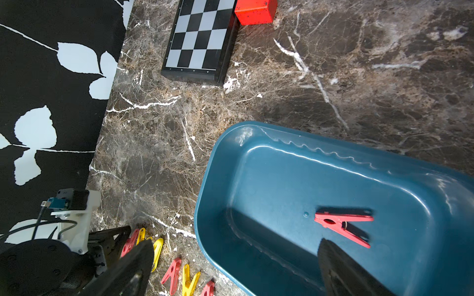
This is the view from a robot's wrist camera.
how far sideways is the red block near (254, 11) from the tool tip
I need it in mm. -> Right 28 mm.
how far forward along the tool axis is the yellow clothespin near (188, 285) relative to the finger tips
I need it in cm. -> 9.3 cm.
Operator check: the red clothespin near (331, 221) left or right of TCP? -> Right.
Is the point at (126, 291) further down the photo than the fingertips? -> Yes.
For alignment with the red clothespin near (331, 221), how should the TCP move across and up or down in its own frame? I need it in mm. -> Right 113 mm, then down 67 mm.
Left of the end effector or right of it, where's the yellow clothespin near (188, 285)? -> Left.
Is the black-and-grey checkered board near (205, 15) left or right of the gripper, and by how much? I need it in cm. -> Left 5.5 cm.
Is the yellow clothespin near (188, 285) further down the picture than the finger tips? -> Yes.
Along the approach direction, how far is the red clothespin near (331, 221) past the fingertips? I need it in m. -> 0.079 m.
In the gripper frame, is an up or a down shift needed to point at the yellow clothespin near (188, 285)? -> Down.
